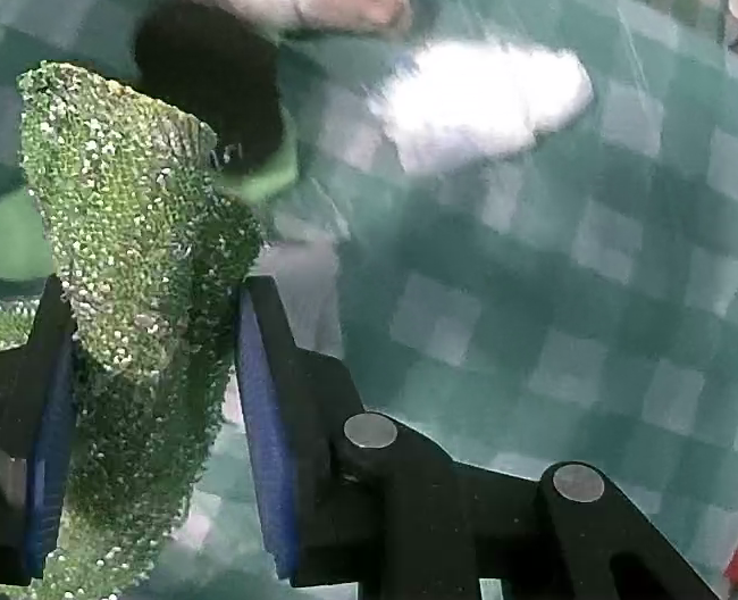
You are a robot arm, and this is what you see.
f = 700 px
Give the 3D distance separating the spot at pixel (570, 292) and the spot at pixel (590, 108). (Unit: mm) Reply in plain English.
Just about 85 mm.
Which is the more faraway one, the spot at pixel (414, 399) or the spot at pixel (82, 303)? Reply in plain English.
The farther one is the spot at pixel (414, 399).
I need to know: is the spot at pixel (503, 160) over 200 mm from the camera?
Yes
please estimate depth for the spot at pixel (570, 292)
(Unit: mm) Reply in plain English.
Roughly 317 mm from the viewpoint.
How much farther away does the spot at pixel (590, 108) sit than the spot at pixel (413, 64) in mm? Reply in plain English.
The spot at pixel (590, 108) is farther by 49 mm.
